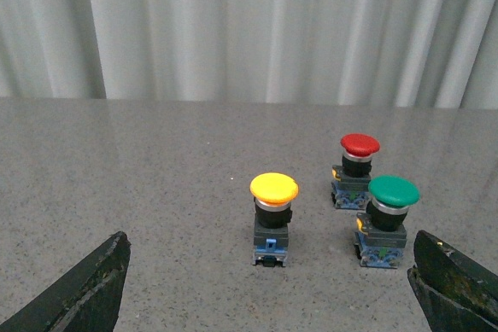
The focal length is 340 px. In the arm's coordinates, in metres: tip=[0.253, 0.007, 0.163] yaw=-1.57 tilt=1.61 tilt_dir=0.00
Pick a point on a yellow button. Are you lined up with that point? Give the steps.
Yellow button: at (272, 219)
Spot straight below the gripper: below the picture
Gap right in the picture ~ 0.024 m
Gap up in the picture ~ 0.143 m
Picture right, in the arm's axes = (cos(yaw), sin(yaw)) = (cos(-1.57), sin(-1.57)) = (0.001, -1.000)
Picture up, in the arm's axes = (-sin(yaw), cos(yaw)) = (1.000, 0.001)
Move = gap right * picture right + gap up * picture up = 0.024 * (0.001, -1.000) + 0.143 * (1.000, 0.001) = (0.143, -0.024) m
New position = tip + move = (0.253, 0.007) + (0.143, -0.024) = (0.396, -0.017) m
Distance to move = sqrt(0.143**2 + (-0.024)**2) = 0.145 m
Lined up (within 0.02 m)? 0.145 >= 0.02, so no
